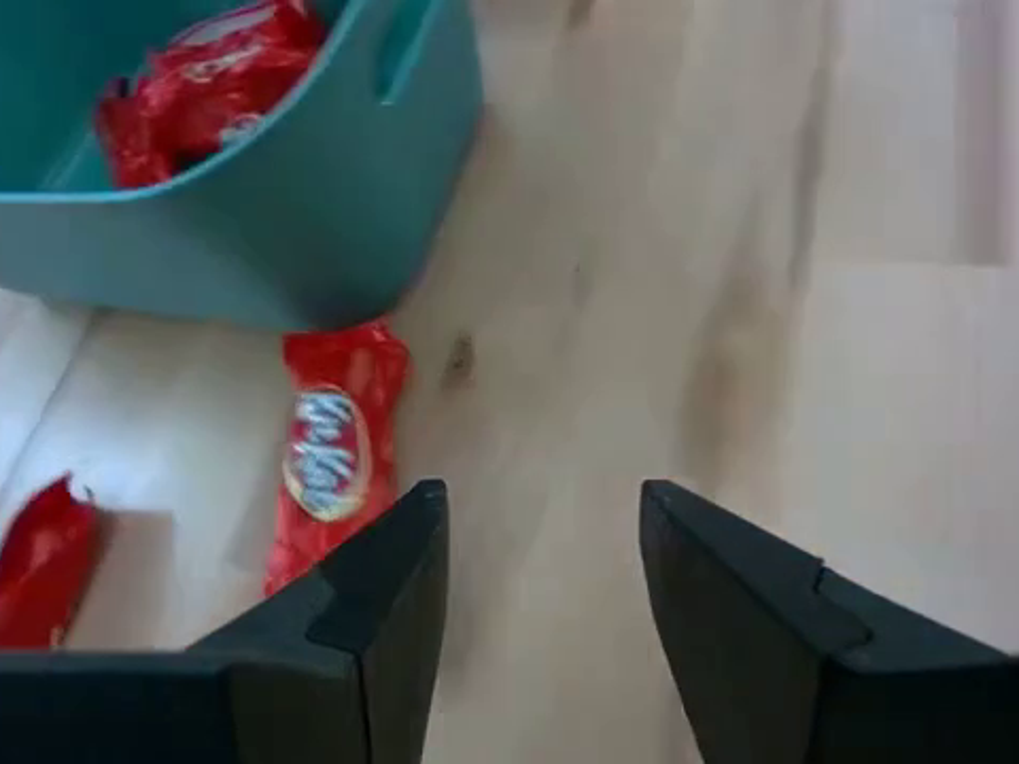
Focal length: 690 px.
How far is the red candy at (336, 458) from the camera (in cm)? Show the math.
True size ≈ 2.7 cm
Edge pixels: (285, 455), (393, 463)
Size in the image = √((393 − 285)² + (463 − 455)²) = 108 px
Depth = focal length × true size / size in the image = 690 × 2.7 / 108 = 17.3 cm
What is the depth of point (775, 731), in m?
0.066
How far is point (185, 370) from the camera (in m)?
0.218
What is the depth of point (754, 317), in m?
0.171
